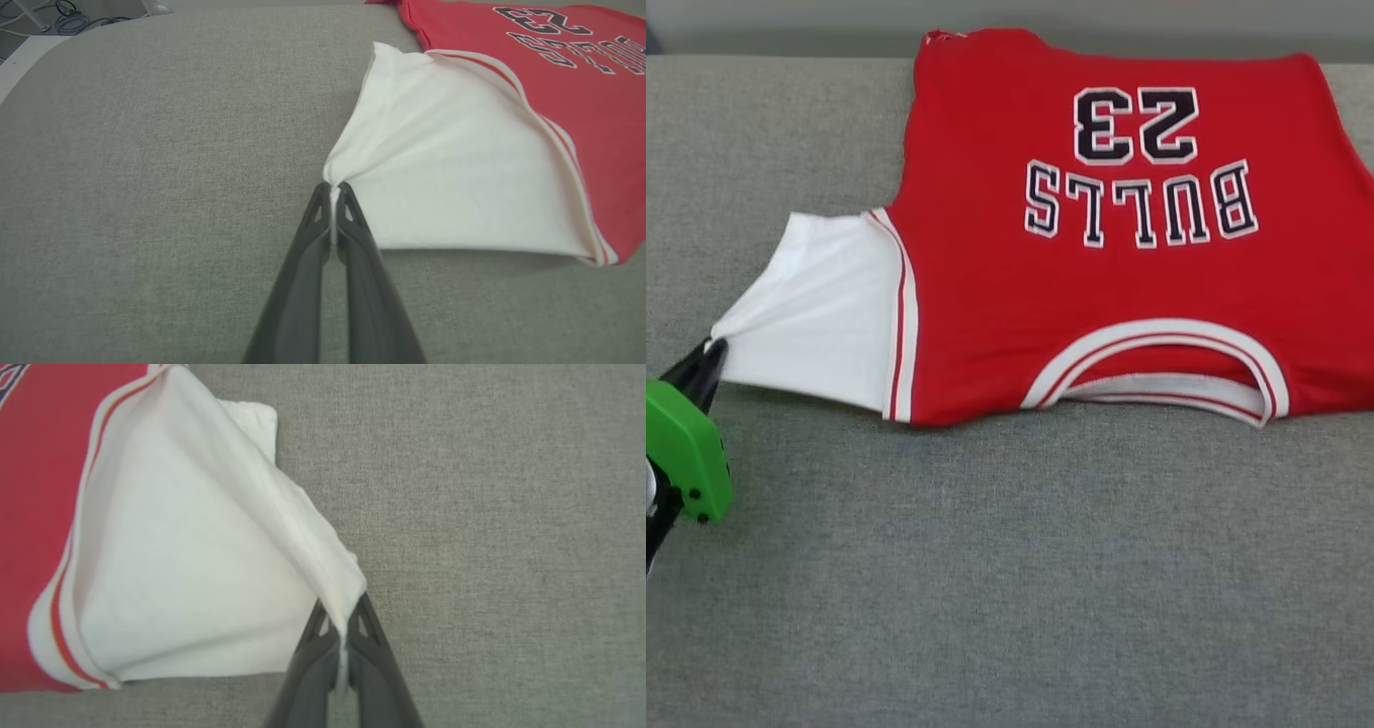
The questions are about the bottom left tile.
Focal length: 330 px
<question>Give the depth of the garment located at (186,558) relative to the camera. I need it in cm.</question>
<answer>13.3 centimetres</answer>
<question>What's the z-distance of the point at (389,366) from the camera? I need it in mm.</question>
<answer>163 millimetres</answer>
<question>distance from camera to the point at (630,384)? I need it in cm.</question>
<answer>15.2 centimetres</answer>
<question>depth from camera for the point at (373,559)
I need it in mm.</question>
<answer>132 millimetres</answer>
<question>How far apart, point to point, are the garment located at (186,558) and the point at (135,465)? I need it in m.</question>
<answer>0.052 metres</answer>
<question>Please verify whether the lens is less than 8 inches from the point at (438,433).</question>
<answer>Yes</answer>
